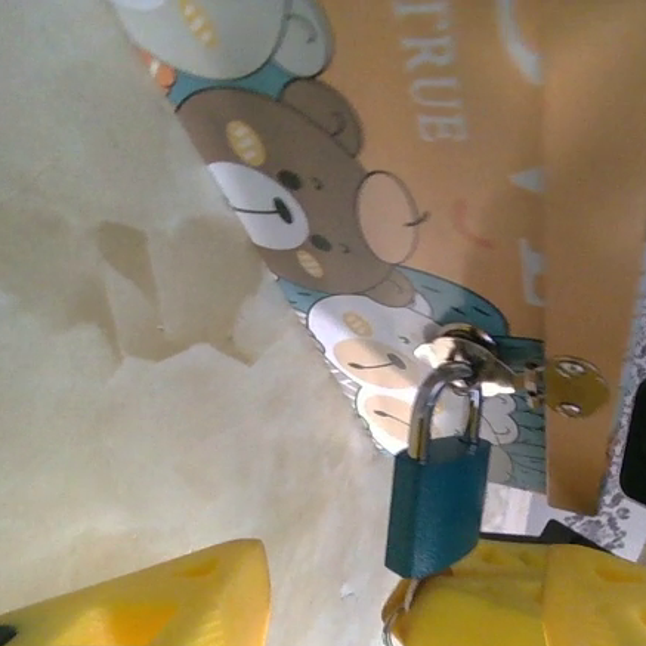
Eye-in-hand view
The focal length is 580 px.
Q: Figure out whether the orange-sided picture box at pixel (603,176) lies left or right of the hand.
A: right
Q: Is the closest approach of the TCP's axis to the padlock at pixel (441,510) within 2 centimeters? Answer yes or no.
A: Yes.
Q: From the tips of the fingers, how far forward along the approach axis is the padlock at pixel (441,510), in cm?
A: 2
